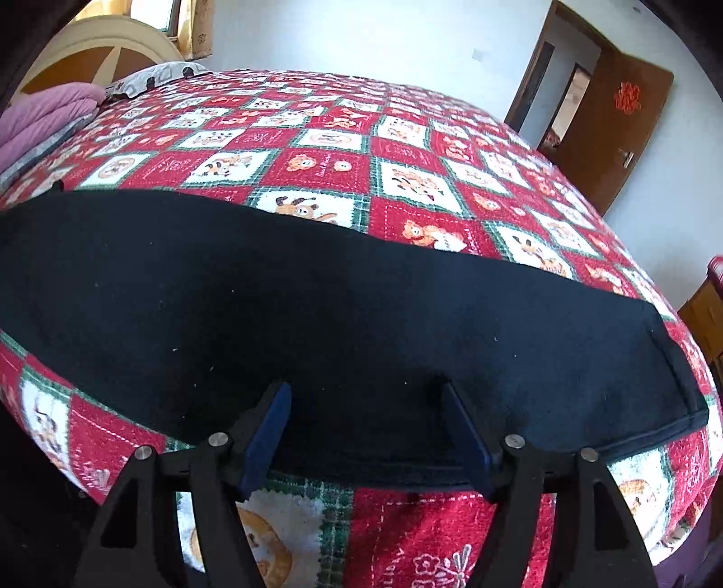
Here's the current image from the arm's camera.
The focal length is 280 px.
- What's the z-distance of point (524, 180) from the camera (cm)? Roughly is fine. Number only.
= 40
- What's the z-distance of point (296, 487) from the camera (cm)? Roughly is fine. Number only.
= 9
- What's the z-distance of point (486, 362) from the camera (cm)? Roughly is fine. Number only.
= 13
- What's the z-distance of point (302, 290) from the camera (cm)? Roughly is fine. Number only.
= 14
